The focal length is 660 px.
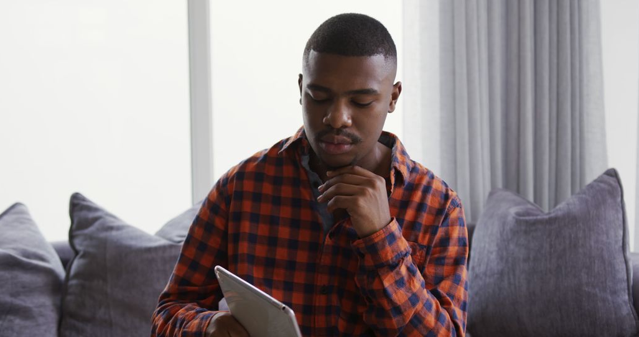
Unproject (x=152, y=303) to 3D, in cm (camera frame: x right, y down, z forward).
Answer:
(-48, 39, 192)

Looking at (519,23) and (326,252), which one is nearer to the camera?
(326,252)

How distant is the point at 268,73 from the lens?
2592 millimetres

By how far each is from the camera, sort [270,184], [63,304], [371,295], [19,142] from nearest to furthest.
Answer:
[371,295] → [270,184] → [63,304] → [19,142]

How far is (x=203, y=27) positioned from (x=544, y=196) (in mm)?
1441

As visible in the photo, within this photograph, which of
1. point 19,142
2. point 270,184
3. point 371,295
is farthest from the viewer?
point 19,142

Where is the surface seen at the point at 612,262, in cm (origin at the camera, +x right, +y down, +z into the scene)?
(84, 27, 189)

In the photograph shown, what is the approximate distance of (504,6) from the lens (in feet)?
8.21

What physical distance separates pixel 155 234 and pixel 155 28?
2.78 ft

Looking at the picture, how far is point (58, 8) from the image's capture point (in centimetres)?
241

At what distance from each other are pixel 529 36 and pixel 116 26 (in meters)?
1.54

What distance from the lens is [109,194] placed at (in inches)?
100

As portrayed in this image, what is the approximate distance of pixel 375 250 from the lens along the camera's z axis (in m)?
1.02

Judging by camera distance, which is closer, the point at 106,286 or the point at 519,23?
the point at 106,286

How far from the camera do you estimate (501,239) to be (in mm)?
2043

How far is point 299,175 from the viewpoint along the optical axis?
127 centimetres

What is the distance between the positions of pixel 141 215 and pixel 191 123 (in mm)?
415

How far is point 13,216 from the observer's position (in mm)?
2063

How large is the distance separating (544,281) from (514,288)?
0.29 ft

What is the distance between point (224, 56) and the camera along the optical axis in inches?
101

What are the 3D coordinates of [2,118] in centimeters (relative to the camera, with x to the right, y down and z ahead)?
(-112, -18, 236)

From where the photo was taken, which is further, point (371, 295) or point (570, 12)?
point (570, 12)

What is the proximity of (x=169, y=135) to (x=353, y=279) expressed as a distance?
5.26ft
